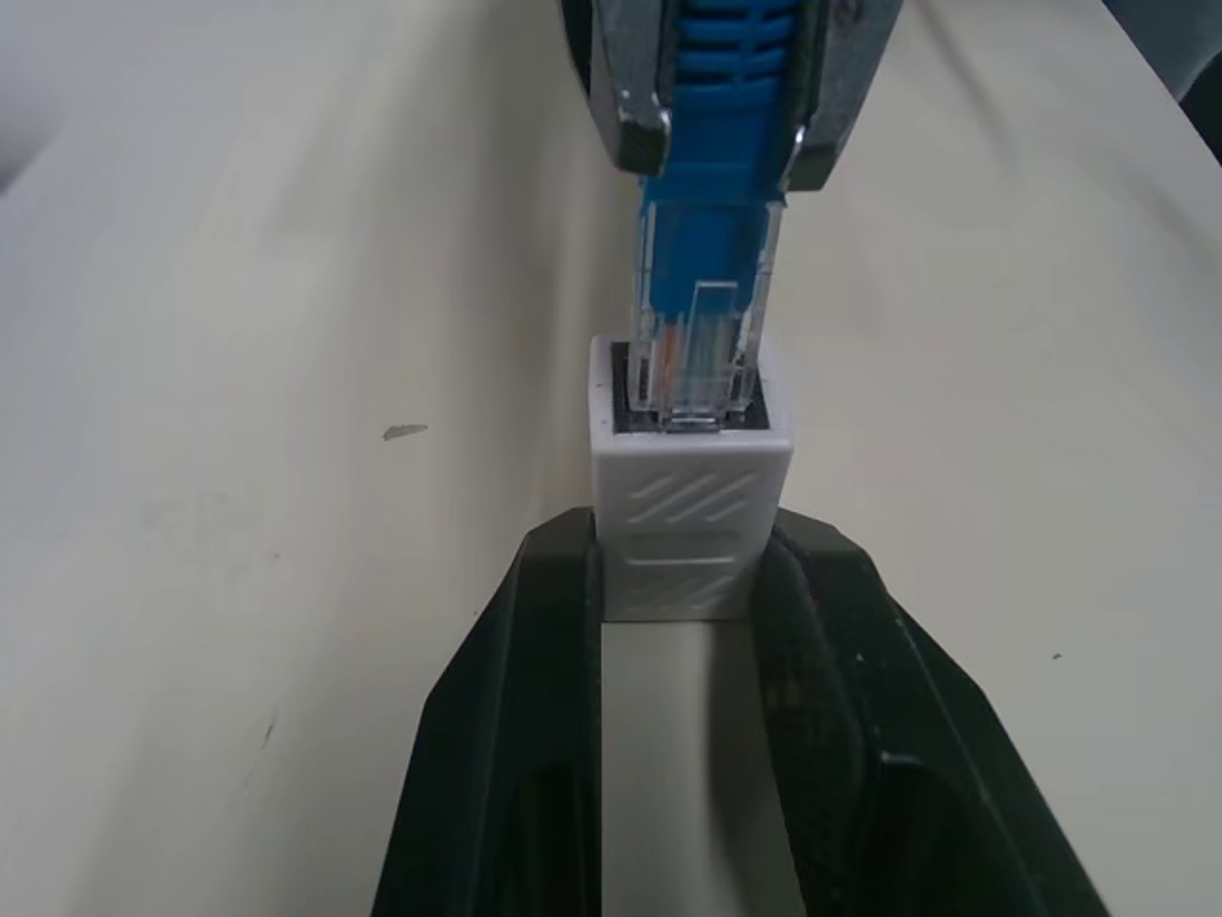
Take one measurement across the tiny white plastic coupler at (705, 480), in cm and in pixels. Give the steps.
Real size ~ 2.0 cm
Endpoints: (592, 480), (783, 480)
Apparent size = 783 - 592 = 191 px
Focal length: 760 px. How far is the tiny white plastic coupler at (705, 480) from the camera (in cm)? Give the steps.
Distance from the camera = focal length * real size / apparent size = 760 * 2.0 / 191 = 8.0 cm
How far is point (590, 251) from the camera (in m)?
0.153
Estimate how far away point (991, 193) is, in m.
0.165
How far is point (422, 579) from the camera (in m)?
0.106
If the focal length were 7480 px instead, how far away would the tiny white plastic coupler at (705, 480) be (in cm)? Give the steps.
Distance from the camera = focal length * real size / apparent size = 7480 * 2.0 / 191 = 78.3 cm
